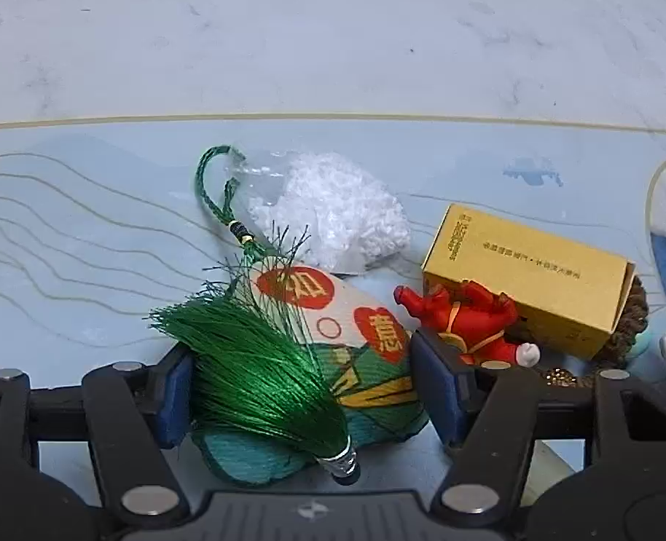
| shallower of the green tasselled sachet @ (354, 365) and the spot at (315, 76) | The green tasselled sachet @ (354, 365). |
| the spot at (193, 317) distance from viewpoint | 14 centimetres. |
| lens-to-spot at (477, 2) distance | 38 centimetres. |
| the spot at (6, 281) depth value | 18 centimetres. |
| the spot at (566, 335) camera distance | 18 centimetres. |
| viewer distance to the spot at (492, 379) | 11 centimetres. |
| the spot at (350, 332) depth value | 14 centimetres. |
| the green tasselled sachet @ (354, 365) to the spot at (477, 2) straight line | 35 centimetres. |
